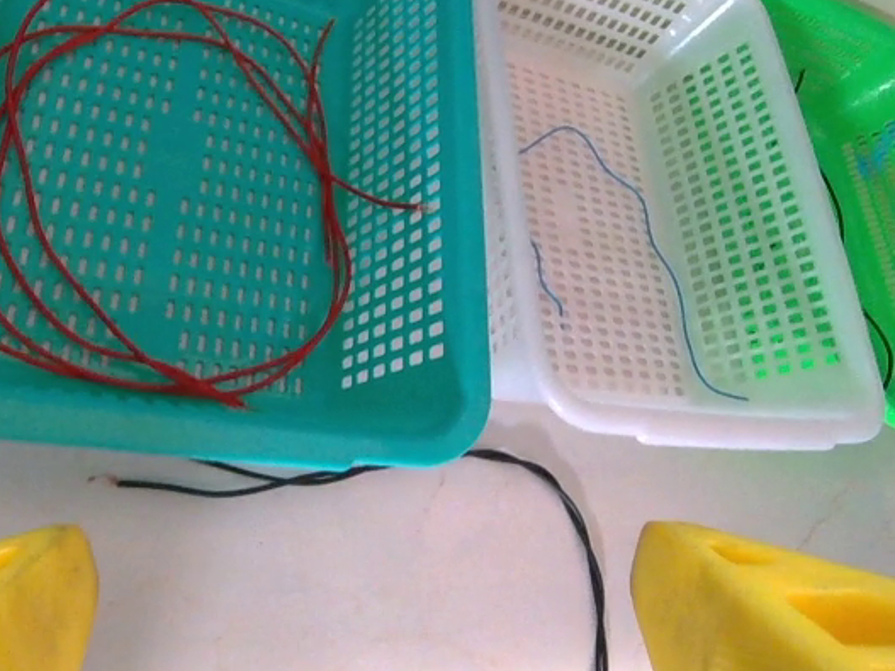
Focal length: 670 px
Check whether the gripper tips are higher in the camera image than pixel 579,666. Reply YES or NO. YES
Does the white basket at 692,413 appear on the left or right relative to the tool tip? Right
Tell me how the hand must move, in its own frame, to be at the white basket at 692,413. Right 0.165 metres / down 0.116 metres / forward 0.206 metres
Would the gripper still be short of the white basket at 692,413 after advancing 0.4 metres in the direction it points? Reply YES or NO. NO
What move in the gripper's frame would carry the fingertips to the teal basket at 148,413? Left 0.070 metres / down 0.054 metres / forward 0.114 metres
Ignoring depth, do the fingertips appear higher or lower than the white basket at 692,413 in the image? Lower
